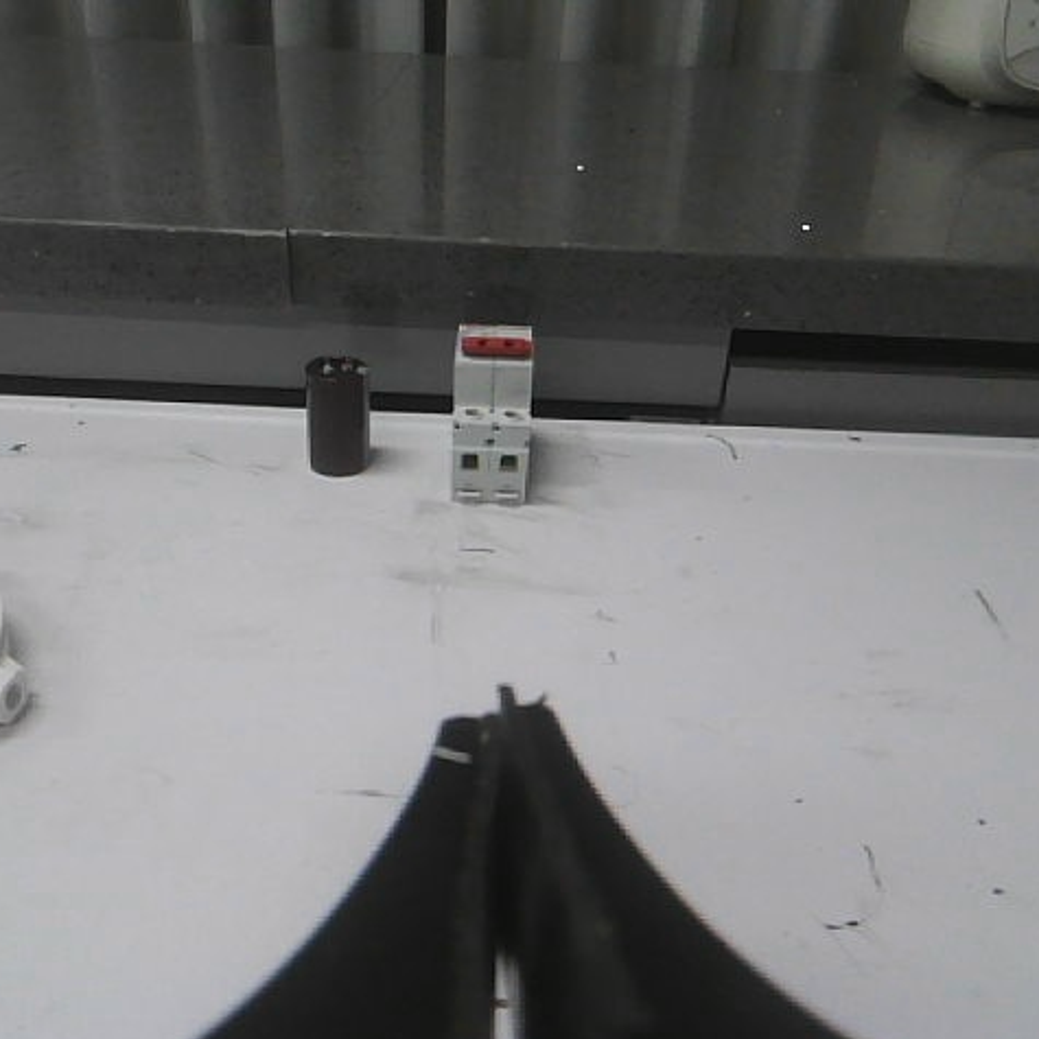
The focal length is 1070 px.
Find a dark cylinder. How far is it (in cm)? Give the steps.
Location: (337, 381)
Edge pixels: (337, 357), (337, 475)
Size in the image = 475 - 357 = 118 px
Actual size ≈ 5.7 cm
Depth = focal length * actual size / size in the image = 1070 * 5.7 / 118 = 51.7 cm
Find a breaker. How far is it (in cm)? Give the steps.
Location: (493, 392)
Edge pixels: (489, 501), (494, 326)
Size in the image = sqrt((494 - 489)^2 + (501 - 326)^2) = 175 px
Actual size ≈ 8.1 cm
Depth = focal length * actual size / size in the image = 1070 * 8.1 / 175 = 49.5 cm
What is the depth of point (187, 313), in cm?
56.8
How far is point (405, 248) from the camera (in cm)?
54.1
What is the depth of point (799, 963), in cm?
29.3
